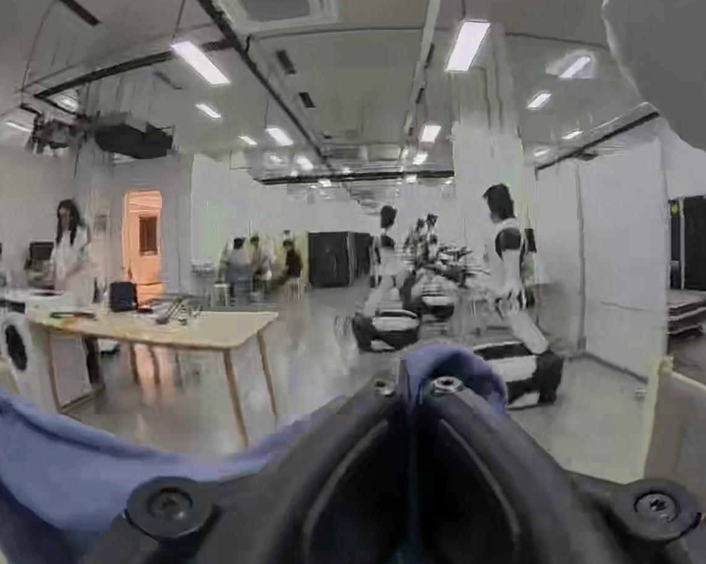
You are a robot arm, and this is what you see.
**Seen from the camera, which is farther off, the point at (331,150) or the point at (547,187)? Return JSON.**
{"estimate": "point at (331,150)"}

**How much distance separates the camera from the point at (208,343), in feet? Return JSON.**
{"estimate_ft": 5.4}

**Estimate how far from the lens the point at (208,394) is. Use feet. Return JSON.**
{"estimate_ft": 9.1}

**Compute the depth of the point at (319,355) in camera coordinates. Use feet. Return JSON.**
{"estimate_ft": 12.3}

